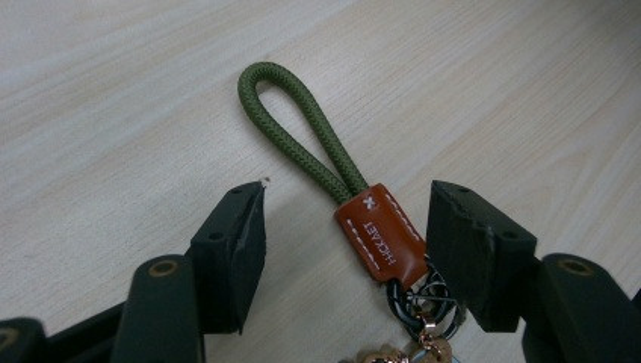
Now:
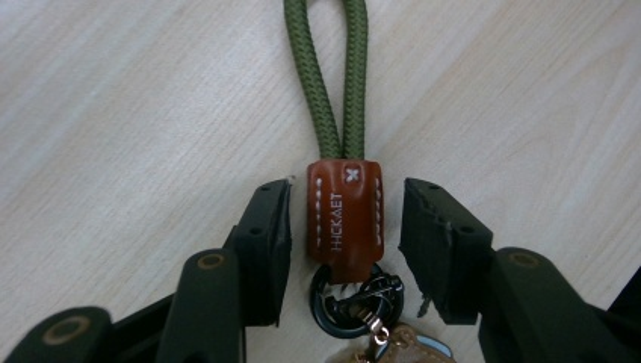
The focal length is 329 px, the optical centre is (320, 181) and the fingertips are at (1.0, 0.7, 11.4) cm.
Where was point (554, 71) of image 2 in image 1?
[534, 160]
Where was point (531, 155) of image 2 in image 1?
[517, 219]
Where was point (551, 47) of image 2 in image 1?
[531, 142]
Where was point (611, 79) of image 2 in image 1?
[577, 173]
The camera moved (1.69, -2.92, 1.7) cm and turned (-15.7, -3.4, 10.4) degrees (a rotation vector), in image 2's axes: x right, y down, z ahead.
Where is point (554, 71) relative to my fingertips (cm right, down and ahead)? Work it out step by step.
In image 1: (534, 160)
Lens distortion: small
Corrected for the turn = (534, 160) rotated by (15.7, 3.4, -10.4) degrees = (564, 16)
Shift in y = 16 - 71 = -55 px
Pixels from centre = 16 - 181 = -165 px
Depth = (focal length * move down - pixels from centre * move ahead) / shift = (329 * (-2.92) - (-165) * 1.7) / (-55) = (-960.68 - (-280.5)) / (-55) = -680.18 / (-55) = 12.4 cm
Right of the camera = (x - centre x) * depth / focal length = (554 - 320) * 12.4 / 329 = 8.8 cm
Down from the camera = (y - centre y) * depth / focal length = (71 - 181) * 12.4 / 329 = -4.1 cm
Offset = (right, down, depth) - fingertips = (8.8, -4.1, 12.4) - (1.0, 0.7, 11.4) = (7.8, -4.8, 1.0) cm
Would closing now pinch that exact spot? no
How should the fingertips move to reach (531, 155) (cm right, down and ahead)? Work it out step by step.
In image 1: (517, 219)
Lens distortion: small
Corrected for the turn = (517, 219) rotated by (15.7, 3.4, -10.4) degrees = (545, 88)
Shift in y = 88 - 155 = -67 px
Pixels from centre = 88 - 181 = -93 px
Depth = (focal length * move down - pixels from centre * move ahead) / shift = (329 * (-2.92) - (-93) * 1.7) / (-67) = (-960.68 - (-158.1)) / (-67) = -802.58 / (-67) = 12.0 cm
Right of the camera = (x - centre x) * depth / focal length = (531 - 320) * 12.0 / 329 = 7.7 cm
Down from the camera = (y - centre y) * depth / focal length = (155 - 181) * 12.0 / 329 = -0.9 cm
Offset = (right, down, depth) - fingertips = (7.7, -0.9, 12.0) - (1.0, 0.7, 11.4) = (6.7, -1.6, 0.6) cm
Would closing now pinch that exact spot? no
